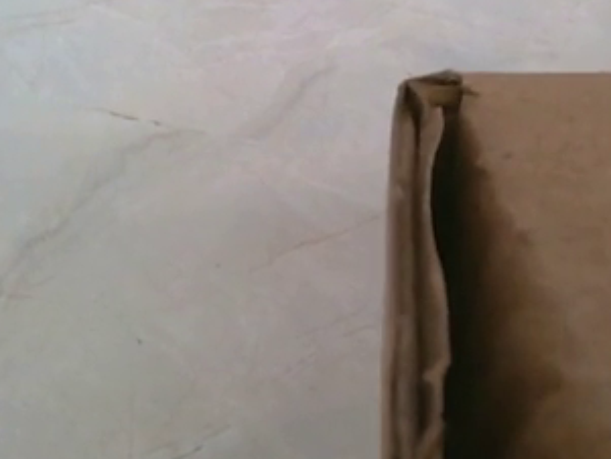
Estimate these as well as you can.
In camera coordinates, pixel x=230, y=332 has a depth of 215 mm.
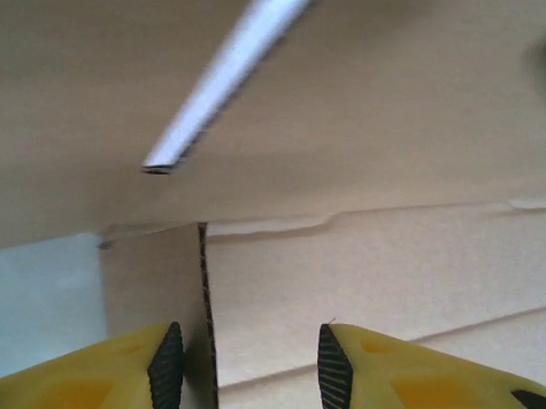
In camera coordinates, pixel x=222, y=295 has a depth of 141 mm.
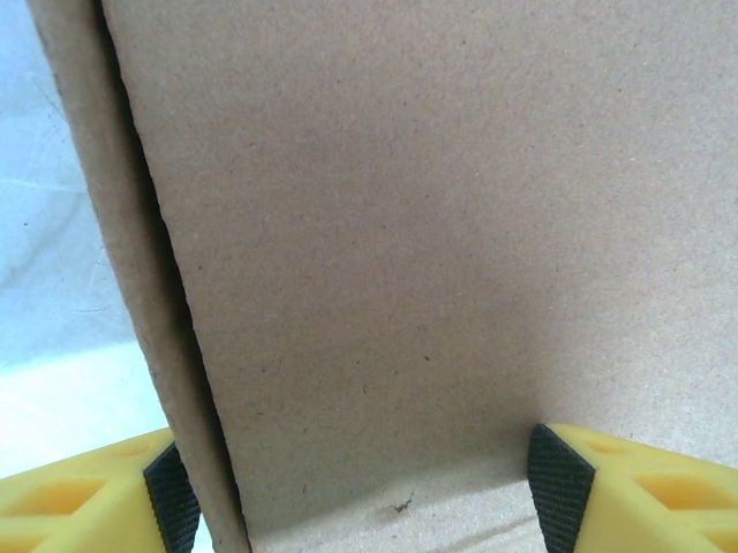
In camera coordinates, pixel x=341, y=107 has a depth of 67 mm.
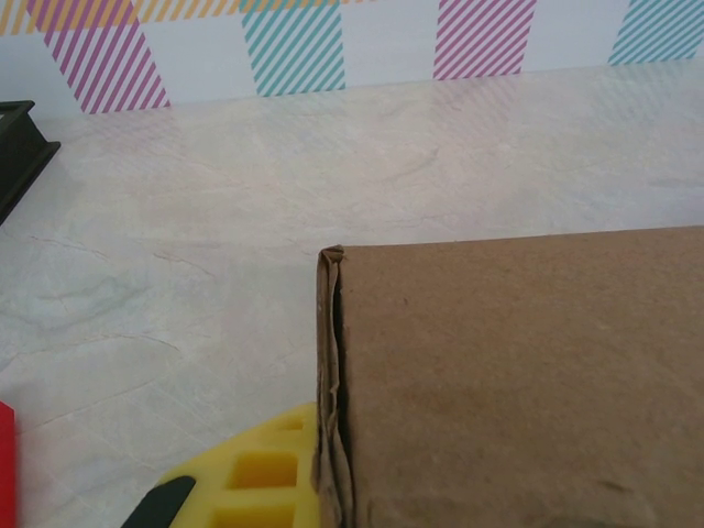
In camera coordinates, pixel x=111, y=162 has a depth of 369 mm.
